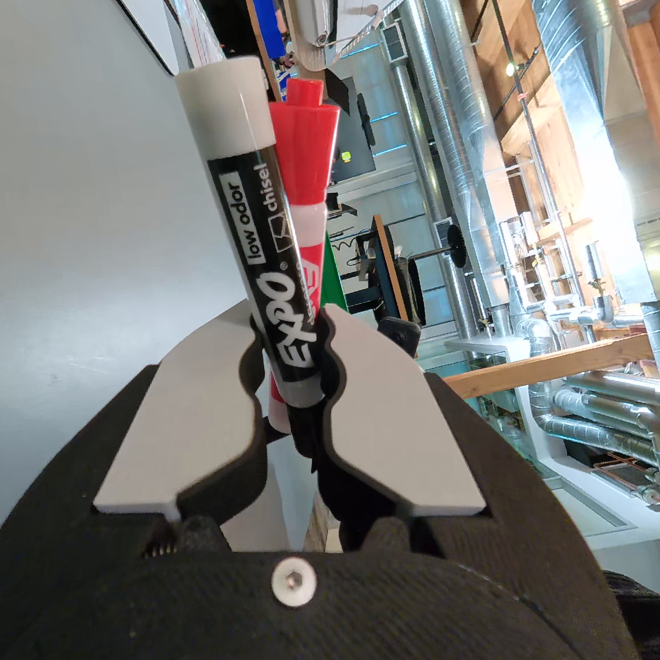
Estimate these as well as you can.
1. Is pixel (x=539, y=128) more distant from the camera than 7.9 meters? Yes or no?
No
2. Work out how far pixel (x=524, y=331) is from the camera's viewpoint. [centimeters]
Roughly 450.3 centimeters.
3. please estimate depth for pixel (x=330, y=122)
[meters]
I'd say 0.091 meters.
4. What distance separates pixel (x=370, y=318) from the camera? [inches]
152.3 inches from the camera.
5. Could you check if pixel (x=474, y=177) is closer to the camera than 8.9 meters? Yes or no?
Yes
